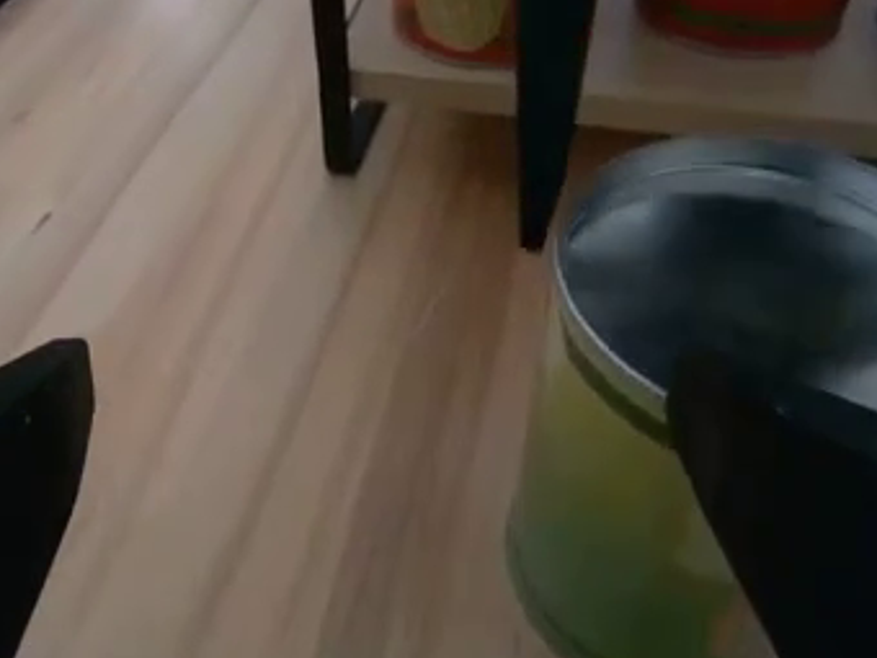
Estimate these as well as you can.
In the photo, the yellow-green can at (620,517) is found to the right of the gripper.
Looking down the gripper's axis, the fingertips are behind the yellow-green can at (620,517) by 0.02 m.
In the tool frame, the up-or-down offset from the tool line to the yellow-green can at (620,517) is 0.03 m down.
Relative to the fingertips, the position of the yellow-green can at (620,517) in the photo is lower.
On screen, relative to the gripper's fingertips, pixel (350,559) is lower.
